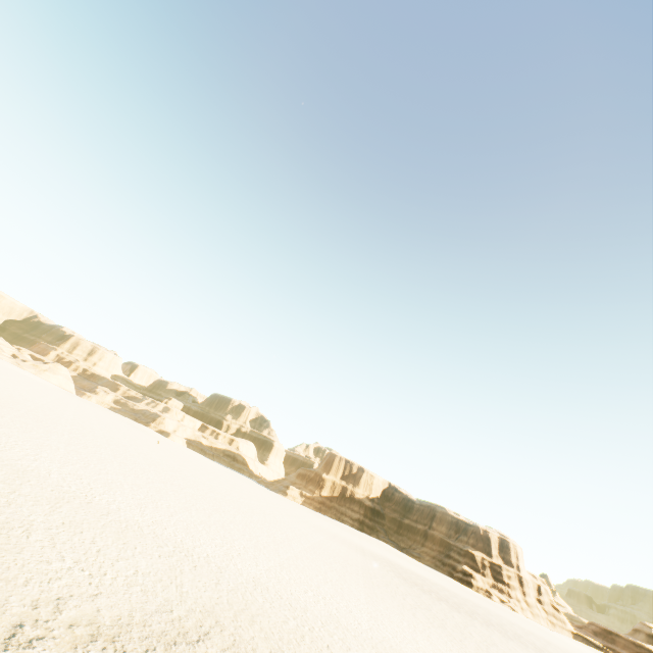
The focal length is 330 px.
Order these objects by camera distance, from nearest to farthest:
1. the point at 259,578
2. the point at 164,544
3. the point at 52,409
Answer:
the point at 164,544, the point at 259,578, the point at 52,409

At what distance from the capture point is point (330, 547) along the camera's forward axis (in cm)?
2617

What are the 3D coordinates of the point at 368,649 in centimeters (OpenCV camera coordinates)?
(109, 834, 843)

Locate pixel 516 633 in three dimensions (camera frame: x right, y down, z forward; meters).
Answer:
(17.27, 27.82, 29.62)

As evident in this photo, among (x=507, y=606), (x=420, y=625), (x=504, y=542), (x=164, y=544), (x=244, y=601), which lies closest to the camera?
(x=244, y=601)

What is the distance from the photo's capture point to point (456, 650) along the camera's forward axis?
12.7 meters

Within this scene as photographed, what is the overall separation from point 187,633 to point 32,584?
2433 mm

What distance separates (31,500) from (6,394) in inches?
929

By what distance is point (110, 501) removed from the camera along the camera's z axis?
1038 centimetres

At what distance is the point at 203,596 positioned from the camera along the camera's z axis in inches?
272

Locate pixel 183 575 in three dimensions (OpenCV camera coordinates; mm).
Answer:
(-3266, 5683, 7438)

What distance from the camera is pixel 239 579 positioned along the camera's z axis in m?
8.99

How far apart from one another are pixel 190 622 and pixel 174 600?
2.34 ft

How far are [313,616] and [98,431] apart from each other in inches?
1134

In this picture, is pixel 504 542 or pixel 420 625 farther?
pixel 504 542

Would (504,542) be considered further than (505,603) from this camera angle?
Yes

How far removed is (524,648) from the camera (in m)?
22.4

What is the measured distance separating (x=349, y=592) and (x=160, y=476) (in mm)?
13126

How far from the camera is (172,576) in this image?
7133 mm

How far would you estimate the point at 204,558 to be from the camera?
30.5 feet

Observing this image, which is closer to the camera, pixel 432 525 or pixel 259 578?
pixel 259 578

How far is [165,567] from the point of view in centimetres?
743

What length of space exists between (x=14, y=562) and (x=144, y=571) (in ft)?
8.12
